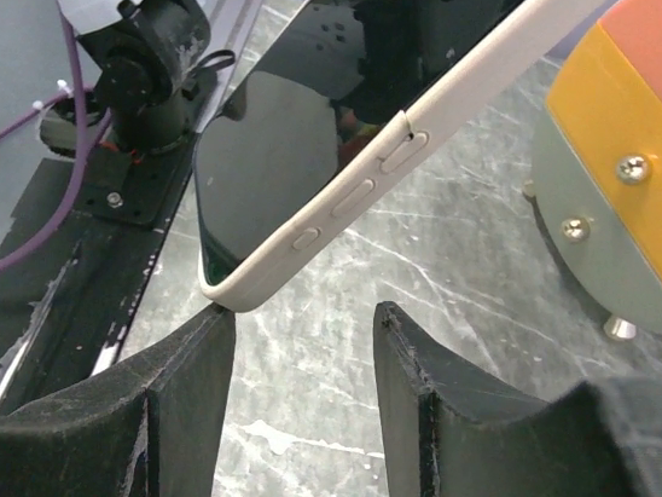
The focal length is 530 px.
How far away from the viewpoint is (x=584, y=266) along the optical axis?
439 mm

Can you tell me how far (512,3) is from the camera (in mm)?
107

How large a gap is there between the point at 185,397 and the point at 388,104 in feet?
0.249

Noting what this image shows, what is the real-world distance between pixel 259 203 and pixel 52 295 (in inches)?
12.84

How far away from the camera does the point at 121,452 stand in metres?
0.066

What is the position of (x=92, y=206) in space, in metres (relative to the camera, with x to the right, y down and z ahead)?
(-0.201, -0.036, 0.438)

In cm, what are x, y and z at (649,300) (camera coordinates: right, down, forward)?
(23.2, 3.8, 38.3)

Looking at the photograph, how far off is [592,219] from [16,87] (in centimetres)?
53.4

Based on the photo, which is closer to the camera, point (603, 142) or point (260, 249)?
point (260, 249)

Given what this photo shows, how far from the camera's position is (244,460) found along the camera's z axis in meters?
0.360

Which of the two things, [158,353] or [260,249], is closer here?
[158,353]

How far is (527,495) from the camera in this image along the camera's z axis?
4.6 cm

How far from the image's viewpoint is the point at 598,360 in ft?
1.436

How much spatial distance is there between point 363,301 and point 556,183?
7.72 inches

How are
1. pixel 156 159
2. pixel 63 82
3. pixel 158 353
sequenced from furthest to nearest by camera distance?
pixel 63 82
pixel 156 159
pixel 158 353

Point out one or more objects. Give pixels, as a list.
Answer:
- glossy screen (285,166)

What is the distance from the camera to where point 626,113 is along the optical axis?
1.217ft

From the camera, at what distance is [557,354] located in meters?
0.435
